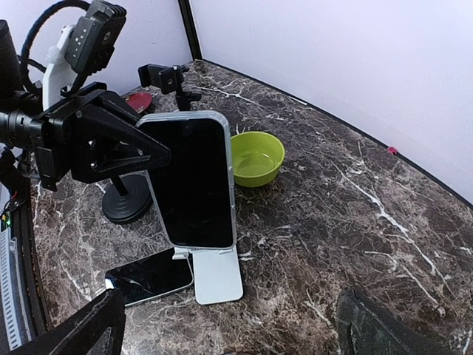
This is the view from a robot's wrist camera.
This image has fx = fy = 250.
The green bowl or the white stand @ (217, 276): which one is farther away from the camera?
Probably the green bowl.
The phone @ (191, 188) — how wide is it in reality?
7.8 cm wide.
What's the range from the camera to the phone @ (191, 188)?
Close to 22.7 cm.
